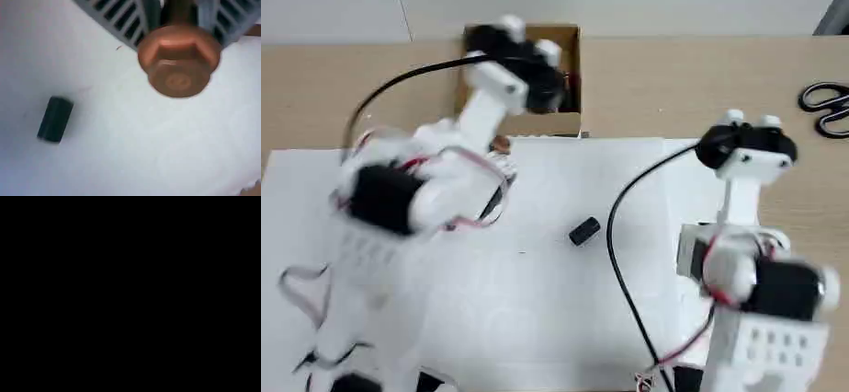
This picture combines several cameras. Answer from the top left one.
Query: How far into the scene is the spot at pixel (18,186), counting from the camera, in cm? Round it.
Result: Approximately 32 cm
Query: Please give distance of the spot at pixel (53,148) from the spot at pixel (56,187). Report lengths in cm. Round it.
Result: Approximately 7 cm
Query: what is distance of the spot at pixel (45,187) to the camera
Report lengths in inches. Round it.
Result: Approximately 12 in
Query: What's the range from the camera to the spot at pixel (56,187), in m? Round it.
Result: Approximately 0.31 m
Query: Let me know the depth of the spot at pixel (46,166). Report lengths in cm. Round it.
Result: Approximately 32 cm
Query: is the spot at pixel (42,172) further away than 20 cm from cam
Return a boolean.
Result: True
